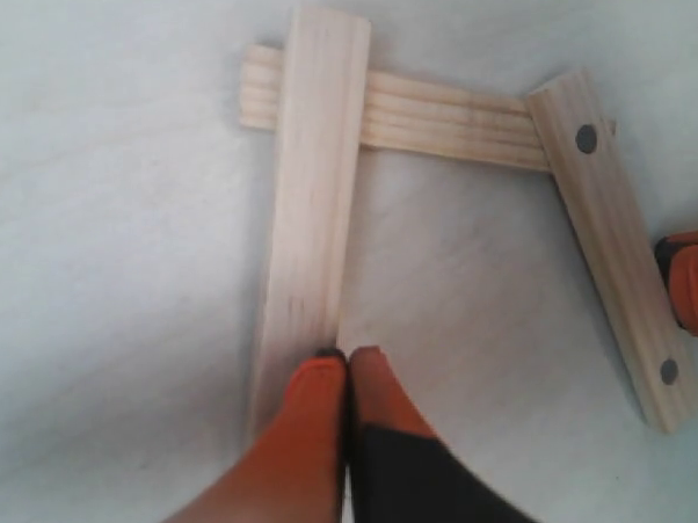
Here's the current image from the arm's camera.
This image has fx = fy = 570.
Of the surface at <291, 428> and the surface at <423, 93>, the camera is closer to the surface at <291, 428>.
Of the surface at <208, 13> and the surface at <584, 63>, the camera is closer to the surface at <208, 13>.
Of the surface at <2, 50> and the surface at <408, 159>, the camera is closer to the surface at <2, 50>.
